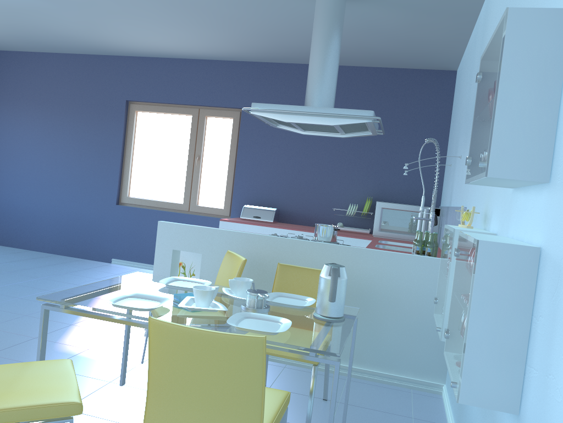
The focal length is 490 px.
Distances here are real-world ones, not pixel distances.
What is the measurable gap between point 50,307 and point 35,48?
5.15m

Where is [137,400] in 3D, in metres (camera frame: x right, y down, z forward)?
(-0.70, 0.92, 2.39)

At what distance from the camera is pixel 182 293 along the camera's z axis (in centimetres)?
218

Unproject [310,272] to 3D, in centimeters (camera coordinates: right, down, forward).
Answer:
(16, 33, 265)

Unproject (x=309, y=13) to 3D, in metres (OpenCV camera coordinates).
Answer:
(0.22, -1.55, 3.82)

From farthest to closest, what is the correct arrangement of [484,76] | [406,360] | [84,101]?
[84,101] → [406,360] → [484,76]

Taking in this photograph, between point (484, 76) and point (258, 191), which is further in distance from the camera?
point (258, 191)

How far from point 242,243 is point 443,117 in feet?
9.36

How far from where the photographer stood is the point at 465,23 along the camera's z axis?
12.0ft

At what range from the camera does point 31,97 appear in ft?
20.2

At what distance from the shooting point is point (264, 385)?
1354mm

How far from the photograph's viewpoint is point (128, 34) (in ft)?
16.2

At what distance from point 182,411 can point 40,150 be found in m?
5.65

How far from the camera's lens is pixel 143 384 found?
259cm

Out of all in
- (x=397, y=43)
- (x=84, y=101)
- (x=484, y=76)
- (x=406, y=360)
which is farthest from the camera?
(x=84, y=101)

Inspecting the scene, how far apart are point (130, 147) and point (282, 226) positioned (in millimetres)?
2305

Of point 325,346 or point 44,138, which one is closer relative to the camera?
point 325,346

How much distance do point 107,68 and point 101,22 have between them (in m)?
1.31

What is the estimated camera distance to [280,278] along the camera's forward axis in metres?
2.66

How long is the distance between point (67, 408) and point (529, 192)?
60.9 inches

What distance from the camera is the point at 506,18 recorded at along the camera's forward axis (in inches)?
50.9

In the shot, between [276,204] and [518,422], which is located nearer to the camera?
[518,422]

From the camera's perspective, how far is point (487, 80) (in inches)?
58.1
